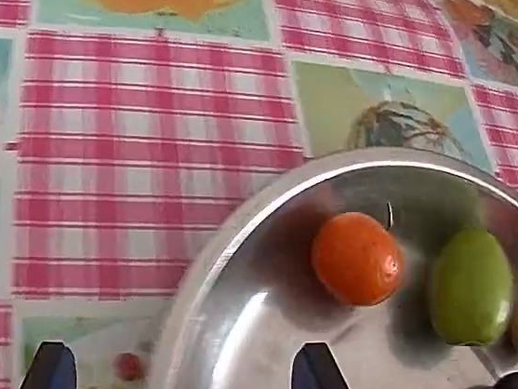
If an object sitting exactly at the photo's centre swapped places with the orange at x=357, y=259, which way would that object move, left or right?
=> right
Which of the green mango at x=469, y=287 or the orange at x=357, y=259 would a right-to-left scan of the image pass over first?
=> the green mango
